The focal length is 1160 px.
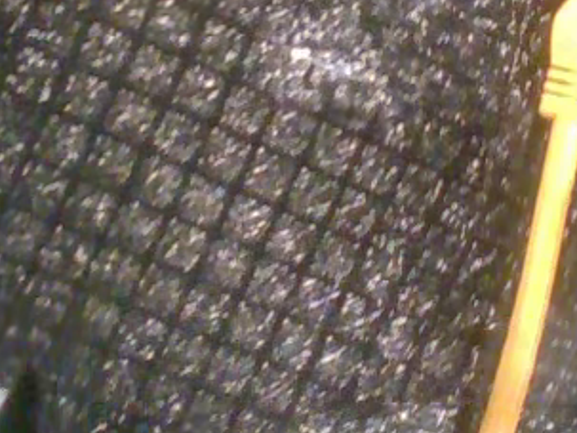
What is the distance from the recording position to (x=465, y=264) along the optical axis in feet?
0.720

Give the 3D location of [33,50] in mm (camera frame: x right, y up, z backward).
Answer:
(-45, 29, -207)

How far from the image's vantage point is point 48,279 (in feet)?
0.704

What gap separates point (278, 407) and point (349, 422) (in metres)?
0.014

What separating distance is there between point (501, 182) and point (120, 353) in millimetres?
77

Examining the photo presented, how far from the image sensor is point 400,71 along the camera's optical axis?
0.212 m

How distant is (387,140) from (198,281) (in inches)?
1.70

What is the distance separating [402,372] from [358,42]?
6.3 centimetres

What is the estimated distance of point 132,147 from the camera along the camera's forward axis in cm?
21.1

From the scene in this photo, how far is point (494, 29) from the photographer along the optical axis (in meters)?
0.211

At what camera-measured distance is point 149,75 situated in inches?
8.22

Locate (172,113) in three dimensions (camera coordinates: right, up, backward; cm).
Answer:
(-2.1, 1.9, -21.0)

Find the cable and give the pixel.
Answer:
(539, 296)

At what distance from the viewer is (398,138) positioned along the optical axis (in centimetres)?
21.4

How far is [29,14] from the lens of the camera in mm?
205
